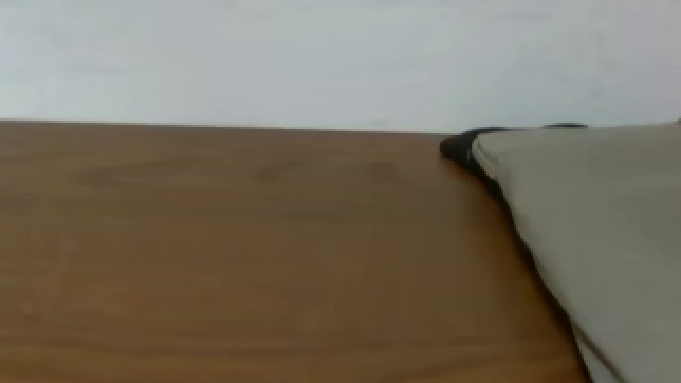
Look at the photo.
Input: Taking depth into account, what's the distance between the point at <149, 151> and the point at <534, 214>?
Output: Approx. 30.2cm
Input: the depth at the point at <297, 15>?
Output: Approx. 55.9cm
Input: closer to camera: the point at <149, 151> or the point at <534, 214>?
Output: The point at <534, 214>
